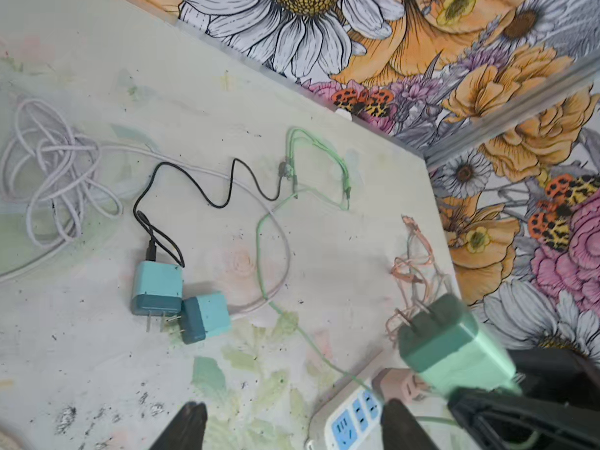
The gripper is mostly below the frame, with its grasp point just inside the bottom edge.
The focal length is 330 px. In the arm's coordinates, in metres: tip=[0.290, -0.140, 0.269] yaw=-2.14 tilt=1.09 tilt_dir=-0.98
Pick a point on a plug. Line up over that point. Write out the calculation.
Plug: pixel (203, 319)
Where the gripper would land: (101, 422)
Gap right in the image: about 0.066 m
Gap up in the image: about 0.084 m
Image right, in the arm's axes = (cos(yaw), sin(yaw)) = (cos(-2.14), sin(-2.14)) = (-0.539, -0.842)
Image up, in the arm's axes = (-sin(yaw), cos(yaw)) = (0.842, -0.539)
Move = gap right * image right + gap up * image up = 0.066 * (-0.539, -0.842) + 0.084 * (0.842, -0.539) = (0.035, -0.101) m
New position = tip + move = (0.290, -0.140) + (0.035, -0.101) = (0.325, -0.241) m
Length of the move = sqrt(0.035^2 + (-0.101)^2) = 0.107 m
Lined up before the move (within 0.02 m)? 0.107 >= 0.02, so no
